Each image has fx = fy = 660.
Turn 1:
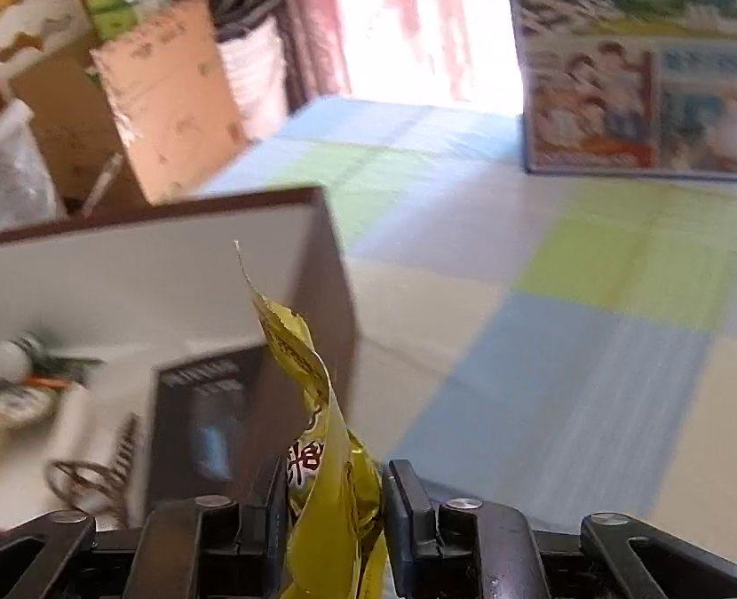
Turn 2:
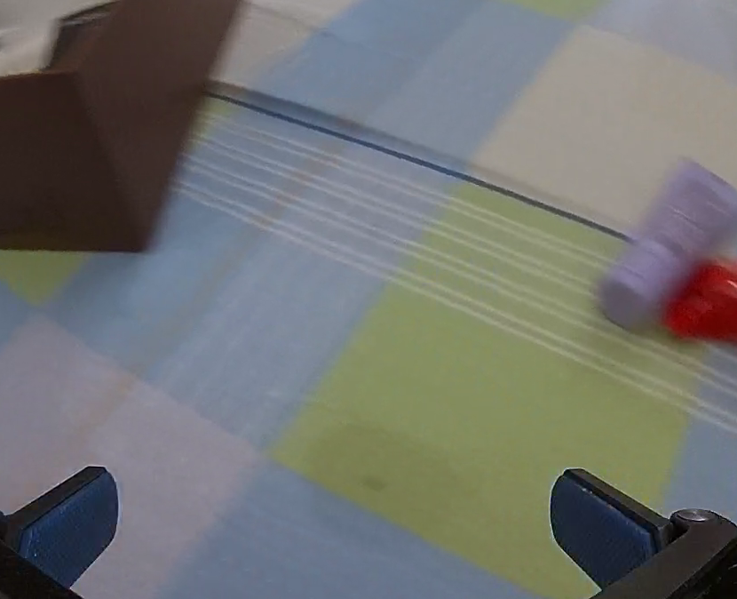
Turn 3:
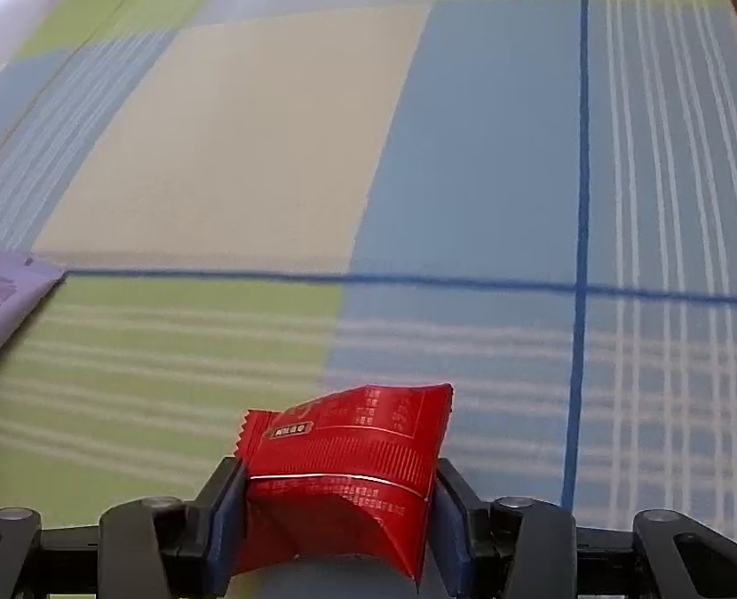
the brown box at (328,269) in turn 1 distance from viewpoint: 14.7in
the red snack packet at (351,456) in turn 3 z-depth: 4.8in
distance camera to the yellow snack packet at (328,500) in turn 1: 4.5in
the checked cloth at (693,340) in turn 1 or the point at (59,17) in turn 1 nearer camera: The checked cloth at (693,340) in turn 1
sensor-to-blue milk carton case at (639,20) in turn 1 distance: 17.7in
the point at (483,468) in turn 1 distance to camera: 13.7in
